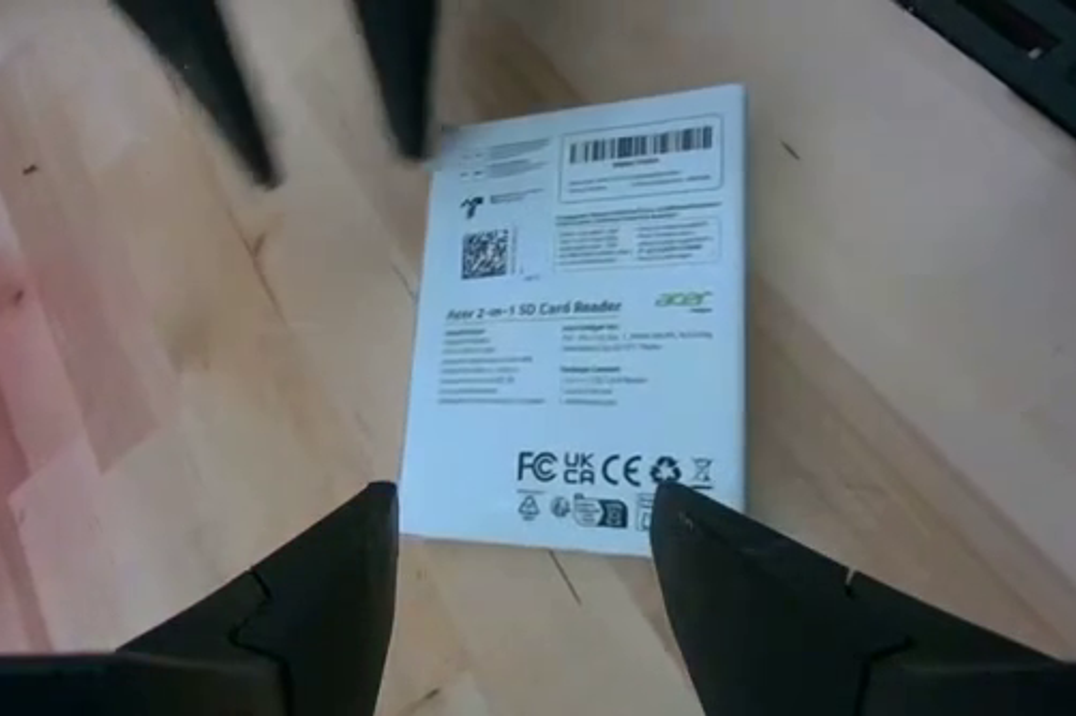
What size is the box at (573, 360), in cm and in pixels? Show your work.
True size ≈ 11.3 cm
Opposite edges: (573, 108), (573, 549)
Size in pixels = 549 − 108 = 441 px
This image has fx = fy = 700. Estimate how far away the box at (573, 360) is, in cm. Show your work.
Distance from the camera = focal length × true size ÷ size in pixels = 700 × 11.3 ÷ 441 = 17.9 cm
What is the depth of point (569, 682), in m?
0.17
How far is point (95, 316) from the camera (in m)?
0.26
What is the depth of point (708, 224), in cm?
16.1
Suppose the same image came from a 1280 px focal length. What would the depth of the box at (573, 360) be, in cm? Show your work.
Distance from the camera = focal length × true size ÷ size in pixels = 1280 × 11.3 ÷ 441 = 32.8 cm
